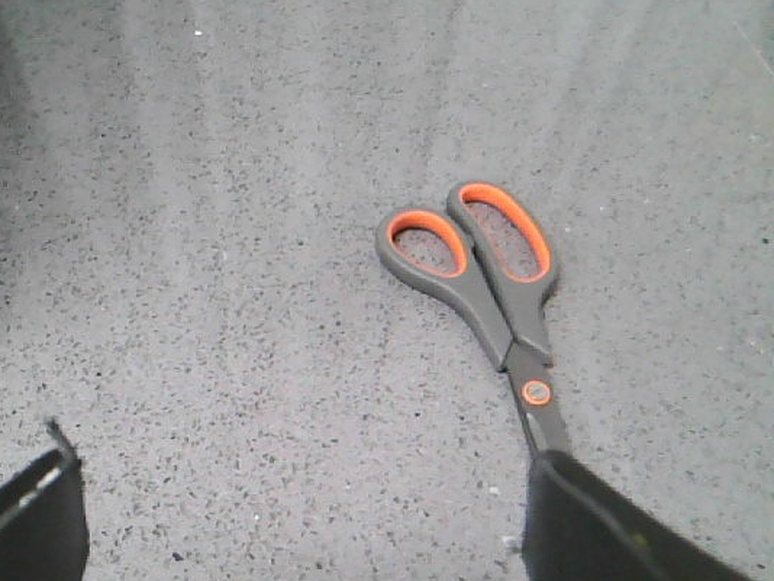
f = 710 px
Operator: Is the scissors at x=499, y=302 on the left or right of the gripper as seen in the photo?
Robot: Right
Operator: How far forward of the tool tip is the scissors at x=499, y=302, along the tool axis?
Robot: Around 7.6 inches
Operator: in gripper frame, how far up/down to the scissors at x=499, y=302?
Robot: 1.5 inches down
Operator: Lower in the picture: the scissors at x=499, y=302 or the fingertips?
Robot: The fingertips
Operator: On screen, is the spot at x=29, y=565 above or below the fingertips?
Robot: Below
